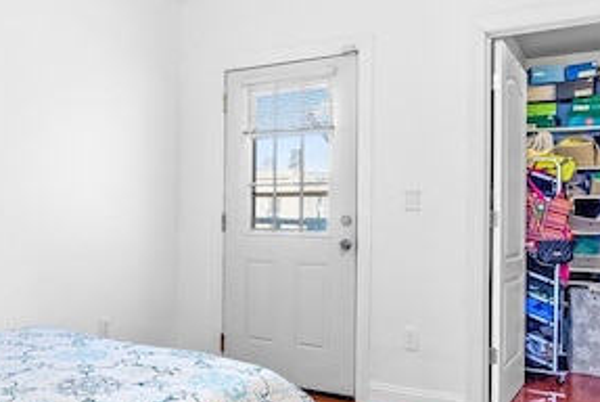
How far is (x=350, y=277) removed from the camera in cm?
371

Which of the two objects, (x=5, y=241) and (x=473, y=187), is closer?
(x=5, y=241)

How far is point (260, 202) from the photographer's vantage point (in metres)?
4.00

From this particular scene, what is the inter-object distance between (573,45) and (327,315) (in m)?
2.77

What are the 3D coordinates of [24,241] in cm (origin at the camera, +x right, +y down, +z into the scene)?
(-135, 20, 299)

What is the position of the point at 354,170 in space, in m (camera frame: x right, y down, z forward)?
(0.29, -0.17, 3.74)

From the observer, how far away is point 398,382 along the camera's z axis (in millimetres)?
3525

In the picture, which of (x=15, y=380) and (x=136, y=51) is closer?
(x=15, y=380)

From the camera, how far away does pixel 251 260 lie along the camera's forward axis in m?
3.98

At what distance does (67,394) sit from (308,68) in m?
2.60

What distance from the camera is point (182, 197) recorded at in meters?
4.15

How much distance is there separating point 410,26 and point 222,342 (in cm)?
215

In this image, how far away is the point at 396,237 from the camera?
3.57m

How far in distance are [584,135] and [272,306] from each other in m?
2.68

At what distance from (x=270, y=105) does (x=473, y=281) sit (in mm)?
1565

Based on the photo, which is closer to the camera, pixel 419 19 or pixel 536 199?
pixel 419 19

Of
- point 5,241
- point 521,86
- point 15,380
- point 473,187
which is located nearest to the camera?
point 15,380

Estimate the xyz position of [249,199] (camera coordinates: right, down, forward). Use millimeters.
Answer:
(-328, -4, 4016)

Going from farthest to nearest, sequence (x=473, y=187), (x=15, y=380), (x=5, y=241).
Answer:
(x=473, y=187), (x=5, y=241), (x=15, y=380)

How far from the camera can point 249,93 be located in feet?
13.3

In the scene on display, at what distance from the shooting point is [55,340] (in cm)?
251

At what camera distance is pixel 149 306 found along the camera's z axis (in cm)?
386

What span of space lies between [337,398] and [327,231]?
0.96 meters
